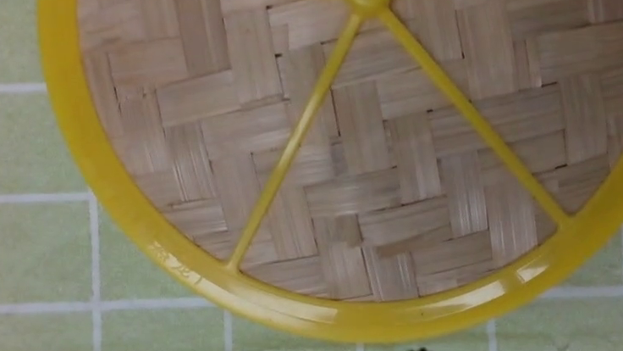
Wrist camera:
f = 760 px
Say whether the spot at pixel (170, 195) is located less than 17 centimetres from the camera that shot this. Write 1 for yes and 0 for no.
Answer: 0
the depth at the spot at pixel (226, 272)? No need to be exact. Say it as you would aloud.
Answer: twenty-six centimetres
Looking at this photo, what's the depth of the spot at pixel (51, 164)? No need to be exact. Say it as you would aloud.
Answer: twenty-eight centimetres
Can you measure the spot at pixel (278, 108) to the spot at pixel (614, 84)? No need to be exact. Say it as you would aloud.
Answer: eleven centimetres
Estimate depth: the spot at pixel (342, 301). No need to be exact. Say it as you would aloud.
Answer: twenty-five centimetres
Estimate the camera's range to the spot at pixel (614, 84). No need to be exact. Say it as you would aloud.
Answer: twenty-five centimetres
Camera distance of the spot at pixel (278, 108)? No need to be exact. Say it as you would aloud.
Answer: twenty-four centimetres
